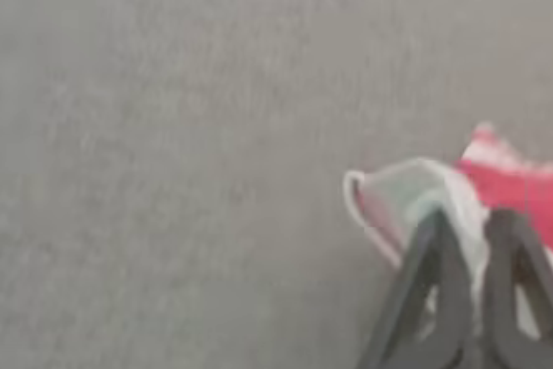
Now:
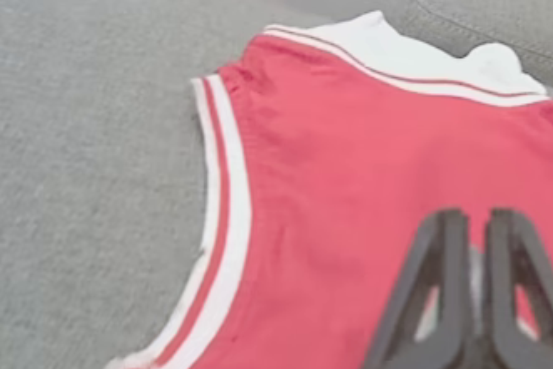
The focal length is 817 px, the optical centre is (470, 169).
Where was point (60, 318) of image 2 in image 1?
[86, 241]
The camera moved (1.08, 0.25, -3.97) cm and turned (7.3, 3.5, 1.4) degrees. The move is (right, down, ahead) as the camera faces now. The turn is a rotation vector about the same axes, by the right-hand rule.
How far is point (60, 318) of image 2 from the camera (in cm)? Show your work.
Match in image 1: (86, 241)
Lens distortion: small
With the camera's turn undone = (86, 241) rotated by (-7.3, -3.5, -1.4) degrees = (18, 362)
Parallax in y = 362 - 318 = 44 px
Pixels from centre = 362 - 169 = 193 px
Depth = (focal length * move down - pixels from centre * move ahead) / parallax = (817 * 0.25 - 193 * (-3.97)) / 44 = (204.25 - (-766.21)) / 44 = 970.46 / 44 = 22.1 cm
